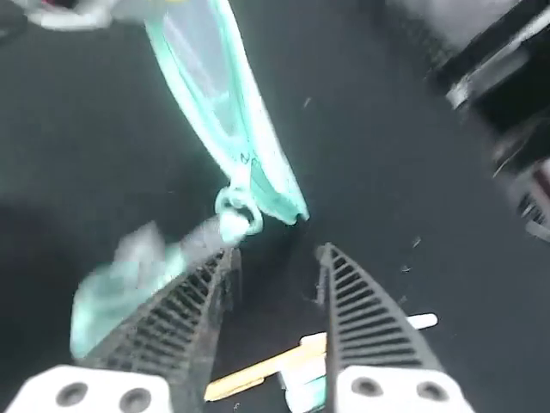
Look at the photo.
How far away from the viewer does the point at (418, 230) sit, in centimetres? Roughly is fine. 40 cm.
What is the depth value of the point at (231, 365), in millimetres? 304 mm.
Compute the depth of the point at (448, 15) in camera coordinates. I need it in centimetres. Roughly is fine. 51 cm.
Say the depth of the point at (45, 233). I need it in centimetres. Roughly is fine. 29 cm.
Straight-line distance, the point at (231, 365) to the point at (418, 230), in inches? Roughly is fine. 9 in.
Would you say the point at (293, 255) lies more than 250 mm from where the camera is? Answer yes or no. Yes.
